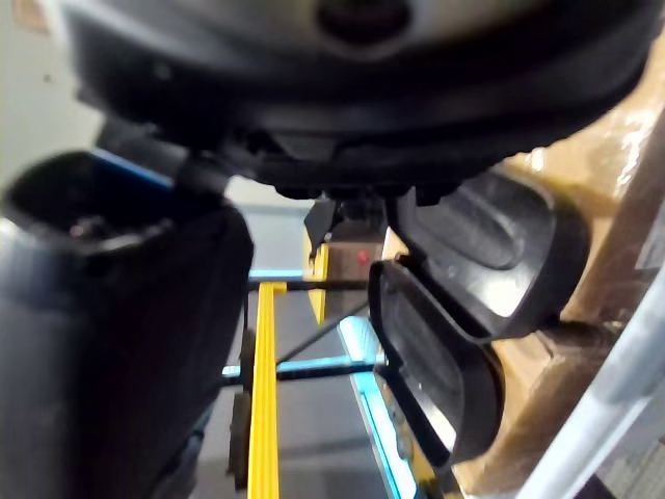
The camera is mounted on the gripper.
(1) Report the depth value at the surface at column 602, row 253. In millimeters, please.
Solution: Roughly 201 mm
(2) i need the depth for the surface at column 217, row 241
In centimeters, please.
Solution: Roughly 6.4 cm
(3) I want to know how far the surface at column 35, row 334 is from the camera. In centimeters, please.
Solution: Roughly 4.3 cm
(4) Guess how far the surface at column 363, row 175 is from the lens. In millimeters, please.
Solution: Roughly 64 mm
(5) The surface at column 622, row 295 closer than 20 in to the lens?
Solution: Yep
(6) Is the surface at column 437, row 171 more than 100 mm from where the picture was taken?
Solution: Nope
